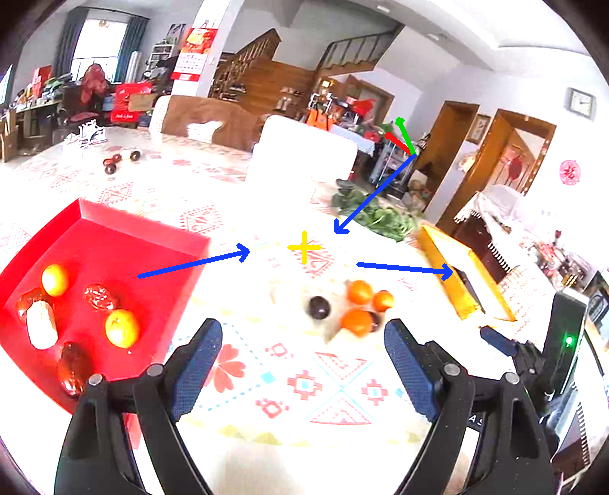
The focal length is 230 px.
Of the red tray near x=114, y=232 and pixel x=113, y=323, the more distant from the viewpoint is the red tray near x=114, y=232.
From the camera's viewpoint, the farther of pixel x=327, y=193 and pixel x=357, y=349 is pixel x=327, y=193.
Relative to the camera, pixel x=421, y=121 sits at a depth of 3475 mm.
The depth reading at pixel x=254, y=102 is 3028 mm.
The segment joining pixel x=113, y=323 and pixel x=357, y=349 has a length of 226 mm.
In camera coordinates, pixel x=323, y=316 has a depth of 256 mm.
